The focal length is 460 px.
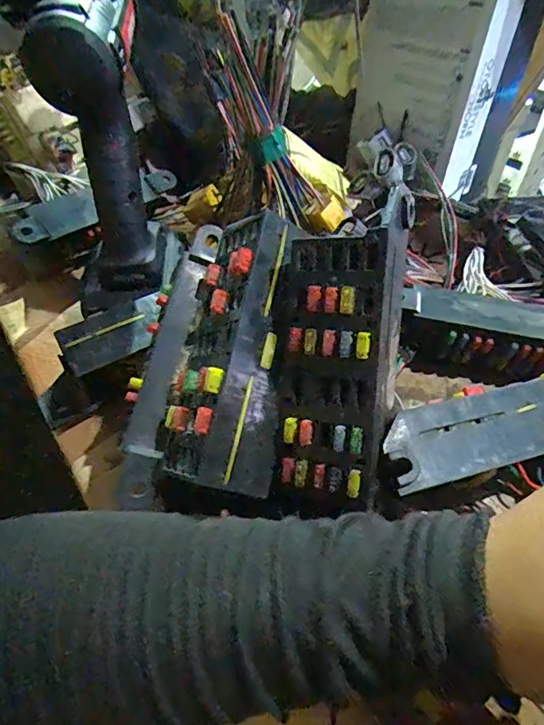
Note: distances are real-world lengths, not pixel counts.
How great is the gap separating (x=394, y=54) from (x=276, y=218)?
0.325 metres

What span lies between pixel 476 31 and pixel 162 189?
0.294 meters

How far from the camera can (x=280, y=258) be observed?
23.0cm

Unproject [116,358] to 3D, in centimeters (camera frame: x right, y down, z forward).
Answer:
(-9.4, -0.3, 28.0)

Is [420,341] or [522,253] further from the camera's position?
[522,253]

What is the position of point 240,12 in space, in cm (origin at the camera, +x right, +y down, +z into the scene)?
(-2.6, -28.9, 38.4)

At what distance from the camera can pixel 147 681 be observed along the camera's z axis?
167mm

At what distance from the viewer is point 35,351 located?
0.361m

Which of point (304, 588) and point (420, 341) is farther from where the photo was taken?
point (420, 341)

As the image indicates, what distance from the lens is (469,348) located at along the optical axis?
30.8 cm

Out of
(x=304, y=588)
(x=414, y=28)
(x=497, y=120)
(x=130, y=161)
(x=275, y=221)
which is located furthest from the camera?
(x=497, y=120)

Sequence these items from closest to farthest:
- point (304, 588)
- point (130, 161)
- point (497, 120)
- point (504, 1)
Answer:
point (304, 588)
point (130, 161)
point (504, 1)
point (497, 120)

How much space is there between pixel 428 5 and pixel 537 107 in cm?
98.2

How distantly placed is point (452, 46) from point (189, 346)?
0.361m

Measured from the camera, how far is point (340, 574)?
0.158 meters

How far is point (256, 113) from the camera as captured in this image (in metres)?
0.312

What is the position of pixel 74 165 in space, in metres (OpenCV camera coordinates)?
(-0.188, -0.187, 0.442)

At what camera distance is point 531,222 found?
398 millimetres

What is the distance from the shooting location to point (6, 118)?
0.407 m

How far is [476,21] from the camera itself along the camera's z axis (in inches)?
14.79

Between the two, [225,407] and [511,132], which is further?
[511,132]

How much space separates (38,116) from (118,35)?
22.8cm

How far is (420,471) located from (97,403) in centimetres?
20.6
